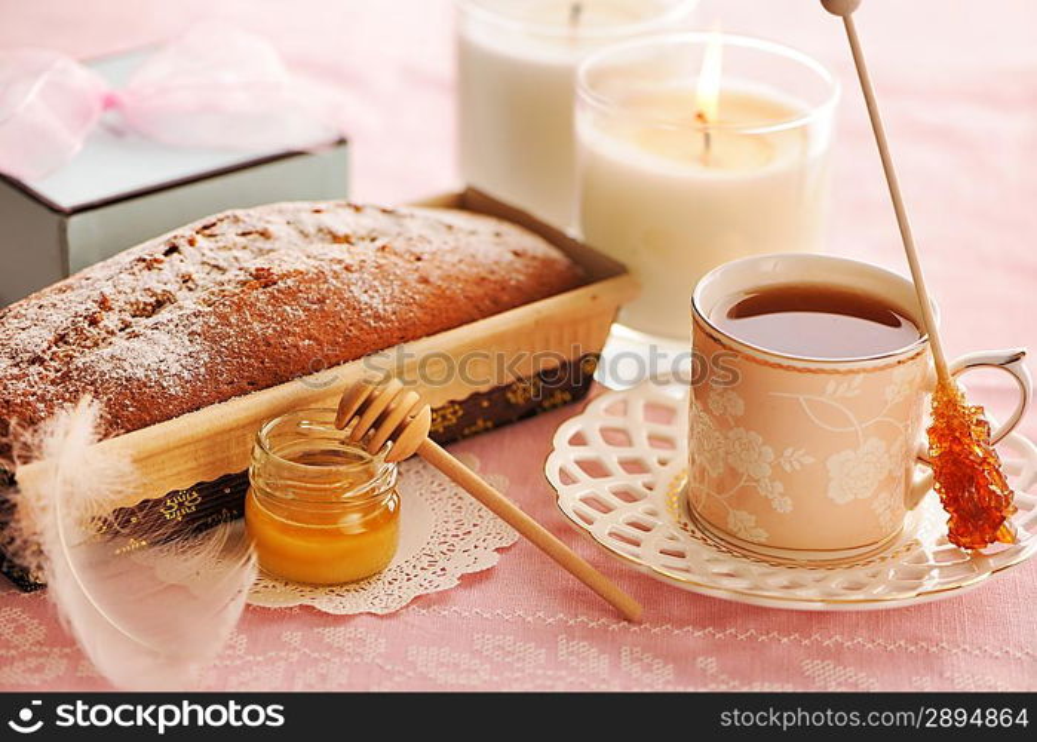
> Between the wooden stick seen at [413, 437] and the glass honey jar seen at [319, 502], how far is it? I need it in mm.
34mm.
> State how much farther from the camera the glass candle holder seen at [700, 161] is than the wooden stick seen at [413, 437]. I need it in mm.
108mm.
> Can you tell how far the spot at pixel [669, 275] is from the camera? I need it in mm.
787mm.
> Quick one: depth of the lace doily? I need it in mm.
682mm.
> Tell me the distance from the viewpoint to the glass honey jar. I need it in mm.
655mm.
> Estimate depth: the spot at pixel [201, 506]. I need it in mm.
674mm.
